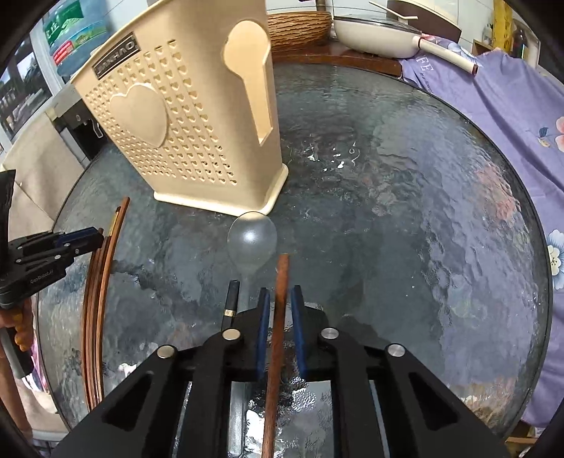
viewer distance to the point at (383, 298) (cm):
12.2
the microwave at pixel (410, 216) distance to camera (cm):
can't see any microwave
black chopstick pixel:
(232, 295)
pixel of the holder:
(183, 134)
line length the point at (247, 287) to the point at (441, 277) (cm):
13.6
